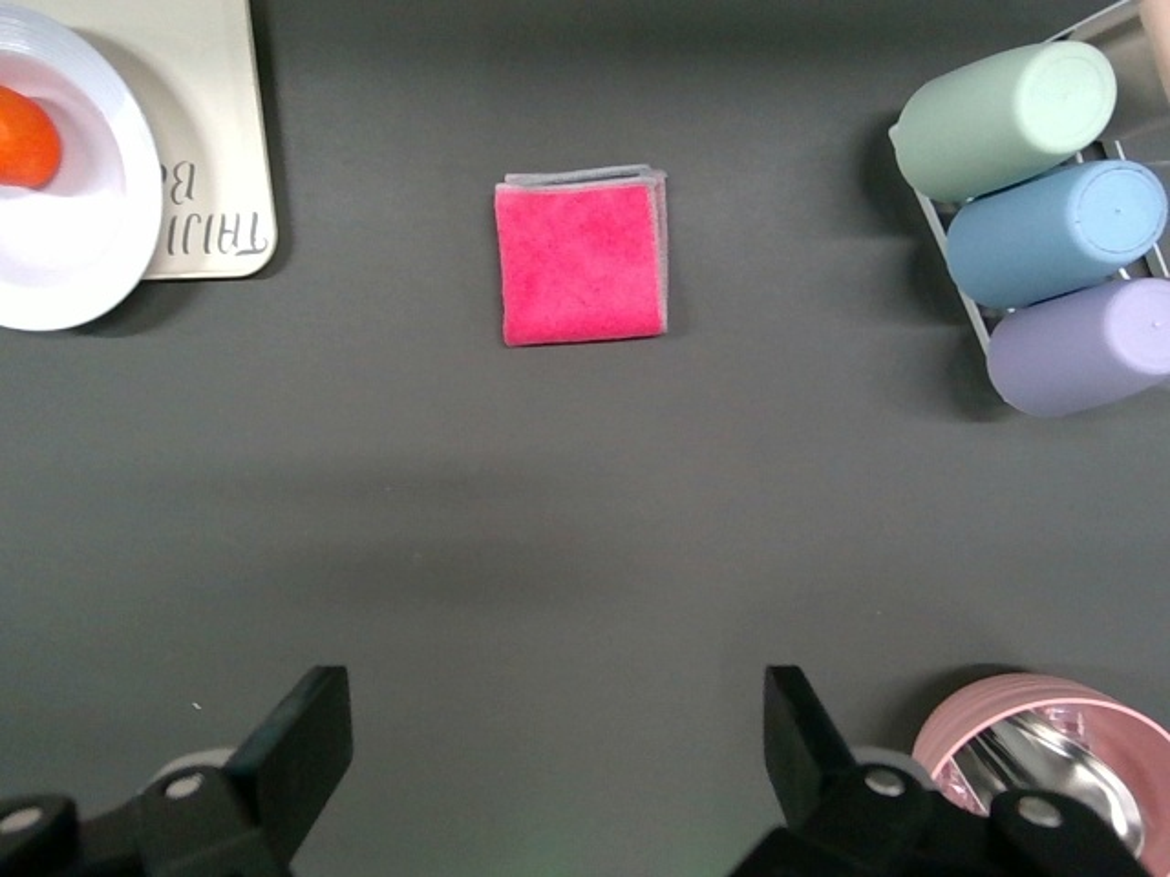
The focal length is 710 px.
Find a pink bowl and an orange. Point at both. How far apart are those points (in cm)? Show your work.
Pink bowl: pixel (1130, 740), depth ~ 52.5 cm
Orange: pixel (30, 141), depth ~ 49.8 cm
Difference in the image plane ~ 91.3 cm
Depth difference = 52.5 - 49.8 = 2.7 cm
Total distance = sqrt(difference in the image plane**2 + depth difference**2) = sqrt(91.3**2 + 2.7**2) = 91.3 cm
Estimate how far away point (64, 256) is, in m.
0.548
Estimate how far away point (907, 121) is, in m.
0.432
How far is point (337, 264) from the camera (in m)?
0.535
